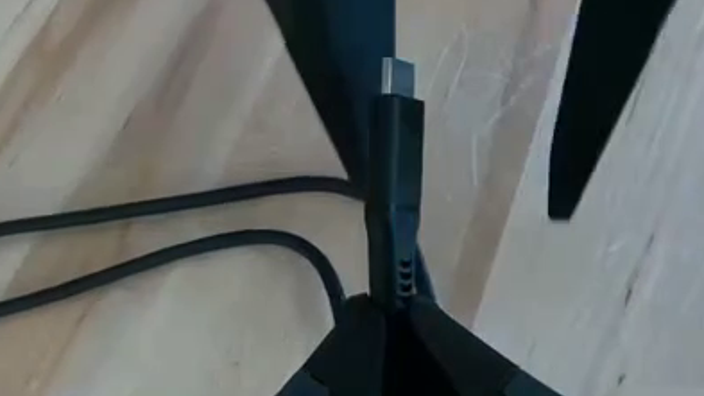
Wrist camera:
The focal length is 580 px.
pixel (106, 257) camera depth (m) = 0.173
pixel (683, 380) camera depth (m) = 0.149
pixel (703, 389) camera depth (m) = 0.148
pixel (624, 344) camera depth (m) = 0.154
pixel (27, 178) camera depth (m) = 0.185
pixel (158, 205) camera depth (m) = 0.177
